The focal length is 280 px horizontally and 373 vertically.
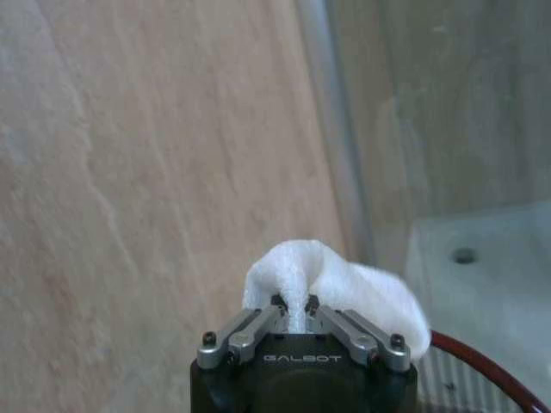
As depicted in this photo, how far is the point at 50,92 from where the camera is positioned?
4.64 inches

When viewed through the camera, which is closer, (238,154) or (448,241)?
(238,154)

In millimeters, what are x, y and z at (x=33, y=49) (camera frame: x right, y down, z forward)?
(-101, -49, 114)

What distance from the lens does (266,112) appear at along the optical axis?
26.2 centimetres

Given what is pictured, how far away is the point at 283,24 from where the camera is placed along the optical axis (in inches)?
12.12

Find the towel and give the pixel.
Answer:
(344, 288)

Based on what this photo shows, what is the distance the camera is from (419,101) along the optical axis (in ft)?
1.230

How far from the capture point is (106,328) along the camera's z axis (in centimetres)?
12.7

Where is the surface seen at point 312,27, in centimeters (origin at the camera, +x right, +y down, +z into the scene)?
(4.4, -18.3, 37.6)

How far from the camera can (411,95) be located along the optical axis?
0.377m

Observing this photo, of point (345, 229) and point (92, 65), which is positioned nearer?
point (92, 65)

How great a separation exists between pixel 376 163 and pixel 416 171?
54 mm

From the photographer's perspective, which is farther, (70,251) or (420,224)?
(420,224)

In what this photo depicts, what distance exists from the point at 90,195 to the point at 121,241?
0.021 meters

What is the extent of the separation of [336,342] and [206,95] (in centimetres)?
14.8

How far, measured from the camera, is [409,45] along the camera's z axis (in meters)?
0.364

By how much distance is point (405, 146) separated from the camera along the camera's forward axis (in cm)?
39.7
